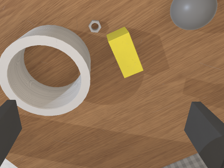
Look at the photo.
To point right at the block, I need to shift 2.5 cm to the right and 1.3 cm up.
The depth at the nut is 20.3 cm.
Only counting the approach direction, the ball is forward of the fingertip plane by 8.0 cm.
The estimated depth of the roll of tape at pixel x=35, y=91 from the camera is 21.9 cm.
